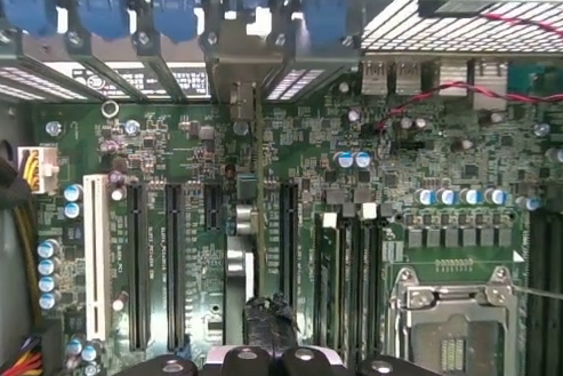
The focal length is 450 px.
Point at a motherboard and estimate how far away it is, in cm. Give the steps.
Position in the image: (381, 222)
Opposite edges: (39, 223), (527, 233)
Size in pixels = √((527 - 39)² + (233 - 223)²) = 488 px
Physical size ≈ 27.3 cm
Distance from the camera = focal length · physical size / size in pixels = 450 · 27.3 / 488 = 25.2 cm
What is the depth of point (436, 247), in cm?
25.2
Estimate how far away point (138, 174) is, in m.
0.243
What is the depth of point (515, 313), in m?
0.256
